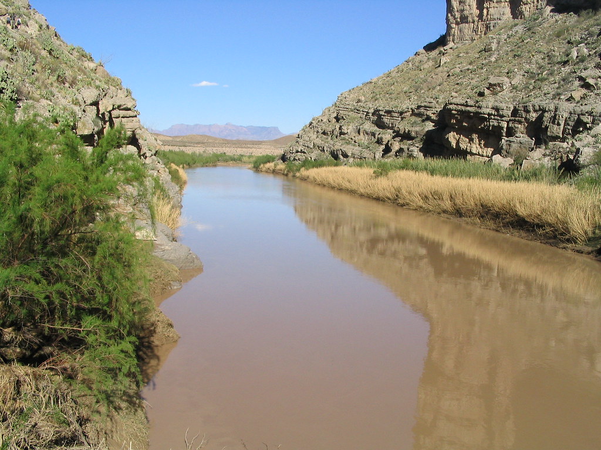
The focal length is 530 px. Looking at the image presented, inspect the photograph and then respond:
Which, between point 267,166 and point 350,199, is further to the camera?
point 267,166

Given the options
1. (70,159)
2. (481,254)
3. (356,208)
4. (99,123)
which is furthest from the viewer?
(356,208)

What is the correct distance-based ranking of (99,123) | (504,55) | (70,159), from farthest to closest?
(504,55), (99,123), (70,159)

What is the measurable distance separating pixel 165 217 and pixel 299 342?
6774 mm

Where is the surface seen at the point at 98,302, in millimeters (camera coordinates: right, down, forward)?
(-1534, 592, 4016)

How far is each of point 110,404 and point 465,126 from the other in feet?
86.4

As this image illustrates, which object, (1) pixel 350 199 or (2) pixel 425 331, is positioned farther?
(1) pixel 350 199

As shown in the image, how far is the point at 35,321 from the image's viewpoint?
384 cm

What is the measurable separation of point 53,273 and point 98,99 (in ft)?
28.3

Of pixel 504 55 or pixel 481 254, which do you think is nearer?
pixel 481 254

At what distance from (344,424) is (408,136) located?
3296 cm

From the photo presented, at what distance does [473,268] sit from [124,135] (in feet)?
25.8

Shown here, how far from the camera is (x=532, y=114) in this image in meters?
23.8

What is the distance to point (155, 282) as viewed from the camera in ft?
24.8

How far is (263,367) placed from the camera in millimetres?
5633

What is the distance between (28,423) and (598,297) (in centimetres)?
851

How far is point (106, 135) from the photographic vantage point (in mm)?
4414

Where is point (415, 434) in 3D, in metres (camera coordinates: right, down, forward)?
(0.98, 1.79, 4.50)

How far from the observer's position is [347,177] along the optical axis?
96.5 feet

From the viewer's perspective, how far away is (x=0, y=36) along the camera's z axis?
30.3 feet

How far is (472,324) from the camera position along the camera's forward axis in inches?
279

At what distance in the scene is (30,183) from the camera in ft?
12.4

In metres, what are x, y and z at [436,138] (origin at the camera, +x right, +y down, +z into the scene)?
(8.15, -5.19, 31.66)
